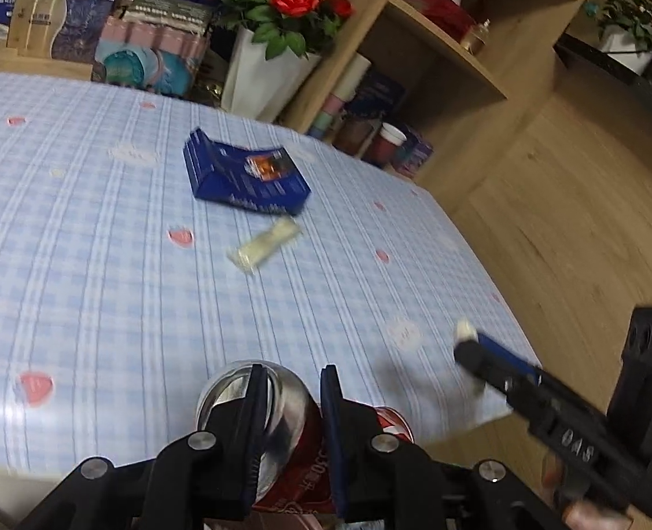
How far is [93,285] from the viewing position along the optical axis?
0.809ft

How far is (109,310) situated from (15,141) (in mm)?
282

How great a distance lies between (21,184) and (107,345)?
0.700ft

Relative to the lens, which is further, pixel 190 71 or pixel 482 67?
pixel 482 67

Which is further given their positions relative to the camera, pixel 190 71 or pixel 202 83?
pixel 202 83

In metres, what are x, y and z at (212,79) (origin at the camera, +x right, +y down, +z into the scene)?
(-0.273, -0.468, 0.772)

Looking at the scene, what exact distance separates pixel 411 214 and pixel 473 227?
12.82 inches

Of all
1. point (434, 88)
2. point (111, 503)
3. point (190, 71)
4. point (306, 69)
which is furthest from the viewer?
point (434, 88)

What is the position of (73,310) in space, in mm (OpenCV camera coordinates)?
(-192, 33, 222)

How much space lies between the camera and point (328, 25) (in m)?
0.546

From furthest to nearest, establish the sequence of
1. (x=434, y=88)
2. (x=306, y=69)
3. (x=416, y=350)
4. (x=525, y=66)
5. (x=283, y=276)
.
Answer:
(x=434, y=88)
(x=525, y=66)
(x=306, y=69)
(x=416, y=350)
(x=283, y=276)

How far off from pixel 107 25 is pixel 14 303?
1.718 ft

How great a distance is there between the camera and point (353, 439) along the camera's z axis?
8.4 cm

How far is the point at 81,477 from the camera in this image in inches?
2.13

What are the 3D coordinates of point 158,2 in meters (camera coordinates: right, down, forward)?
(-0.334, -0.567, 0.541)

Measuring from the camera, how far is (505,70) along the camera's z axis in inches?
29.31

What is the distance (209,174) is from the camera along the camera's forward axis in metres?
0.374

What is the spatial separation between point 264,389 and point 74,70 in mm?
784

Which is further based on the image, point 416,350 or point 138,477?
point 416,350

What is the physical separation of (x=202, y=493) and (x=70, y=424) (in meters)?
0.183

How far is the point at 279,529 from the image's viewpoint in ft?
1.263

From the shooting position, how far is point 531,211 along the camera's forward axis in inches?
31.19

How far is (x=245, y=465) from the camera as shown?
7.2 cm
